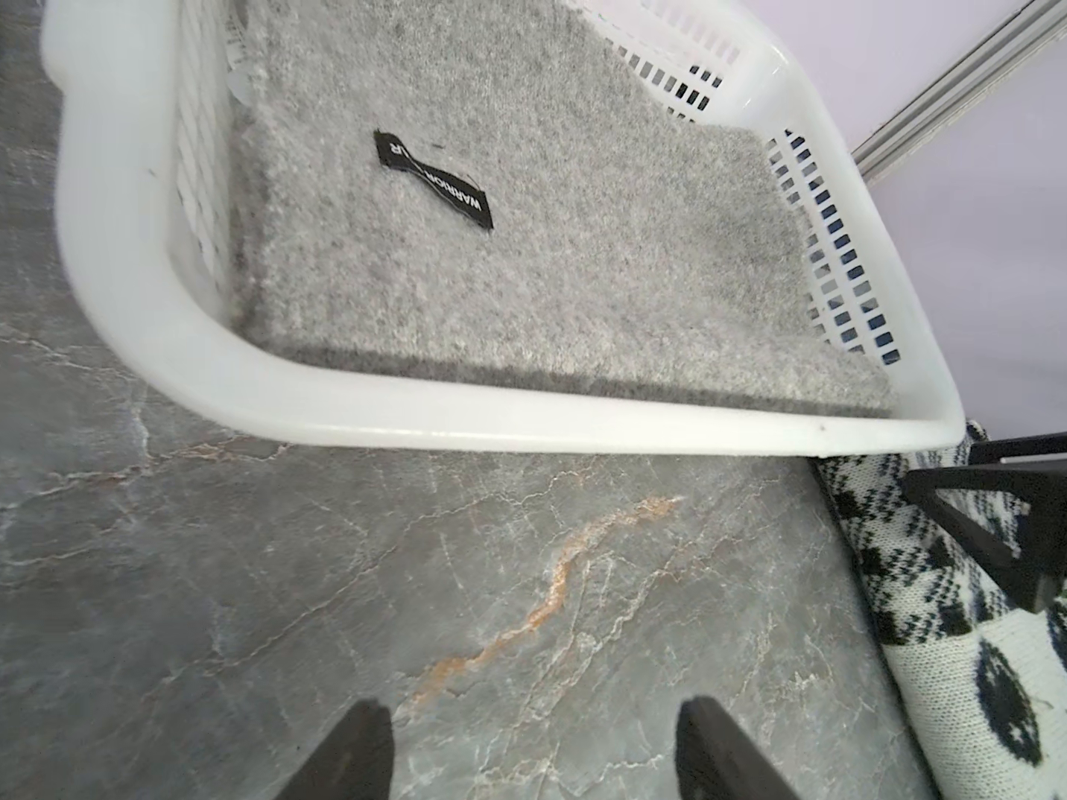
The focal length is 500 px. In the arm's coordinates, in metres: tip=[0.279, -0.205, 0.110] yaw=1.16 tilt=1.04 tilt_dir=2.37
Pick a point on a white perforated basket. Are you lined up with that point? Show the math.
White perforated basket: pixel (135, 57)
Going straight down, the gripper lands at: (378, 721)
Error right in the image ~ -0.090 m
Error up in the image ~ 0.101 m
Image right, in the arm's axes = (cos(yaw), sin(yaw)) = (cos(1.16), sin(1.16)) = (0.399, 0.917)
Image up, in the arm's axes = (-sin(yaw), cos(yaw)) = (-0.917, 0.399)
Move = error right * image right + error up * image up = -0.090 * (0.399, 0.917) + 0.101 * (-0.917, 0.399) = (-0.129, -0.042) m
Goal = tip + move = (0.279, -0.205) + (-0.129, -0.042) = (0.150, -0.247) m
Distance to move = sqrt((-0.129)**2 + (-0.042)**2) = 0.136 m
Lined up (within 0.02 m)? 0.136 >= 0.02, so no
